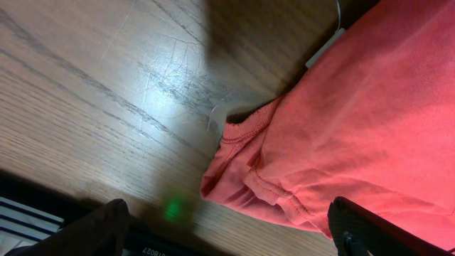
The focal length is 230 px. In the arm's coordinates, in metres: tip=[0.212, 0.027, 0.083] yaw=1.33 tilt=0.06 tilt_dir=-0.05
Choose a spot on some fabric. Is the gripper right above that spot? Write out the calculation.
Fabric: at (351, 139)
Where the gripper would land: (226, 110)
Error right in the picture ≈ 0.089 m
Error up in the picture ≈ -0.012 m
Picture right, in the arm's axes = (cos(yaw), sin(yaw)) = (cos(1.33), sin(1.33)) = (0.238, 0.971)
Picture up, in the arm's axes = (-sin(yaw), cos(yaw)) = (-0.971, 0.238)
Move = error right × picture right + error up × picture up = 0.089 × (0.238, 0.971) + (-0.012) × (-0.971, 0.238) = (0.033, 0.084) m
Goal = tip + move = (0.212, 0.027) + (0.033, 0.084) = (0.245, 0.111) m
Length of the move = √(0.033² + 0.084²) = 0.090 m
Lined up (within 0.02 m)? 0.090 ≥ 0.02, so no
